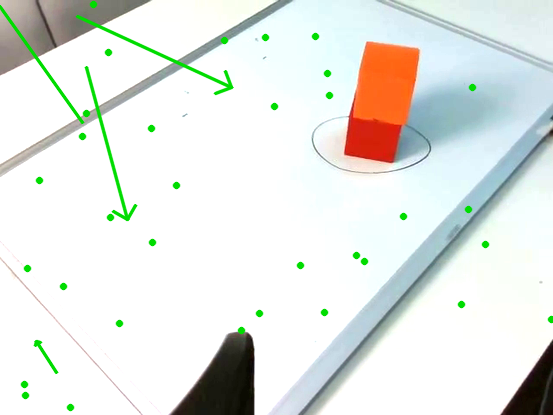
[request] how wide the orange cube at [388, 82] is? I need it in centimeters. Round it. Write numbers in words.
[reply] five centimetres
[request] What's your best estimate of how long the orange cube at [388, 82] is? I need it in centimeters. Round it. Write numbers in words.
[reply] eleven centimetres
